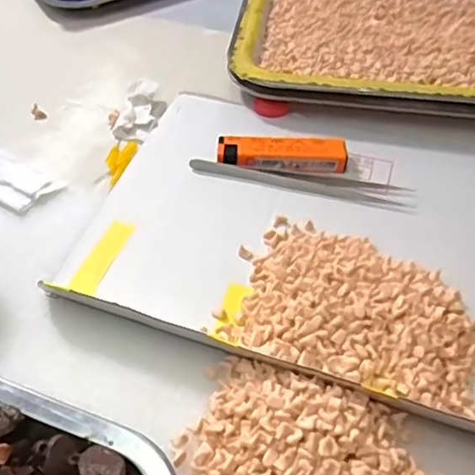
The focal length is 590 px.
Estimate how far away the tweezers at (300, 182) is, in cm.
36.6
